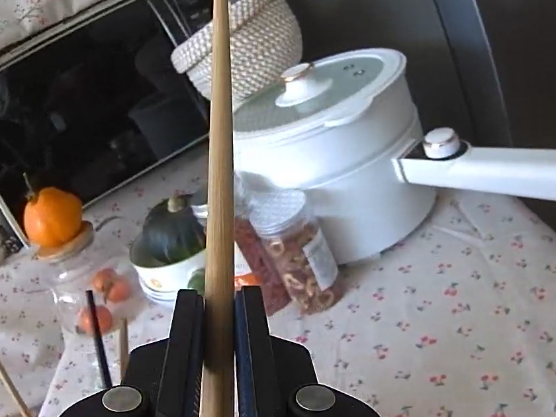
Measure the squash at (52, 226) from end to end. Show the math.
Real size ≈ 7.8 cm
Edges: (52, 187), (52, 249)
Apparent size = 249 − 187 = 62 px
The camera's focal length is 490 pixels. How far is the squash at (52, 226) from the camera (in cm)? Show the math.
Depth = focal length × real size ÷ apparent size = 490 × 7.8 ÷ 62 = 61.6 cm
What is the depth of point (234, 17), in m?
0.56
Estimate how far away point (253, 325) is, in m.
0.11
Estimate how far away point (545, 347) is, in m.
0.31
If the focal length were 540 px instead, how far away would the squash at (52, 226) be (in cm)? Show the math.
Depth = focal length × real size ÷ apparent size = 540 × 7.8 ÷ 62 = 67.9 cm
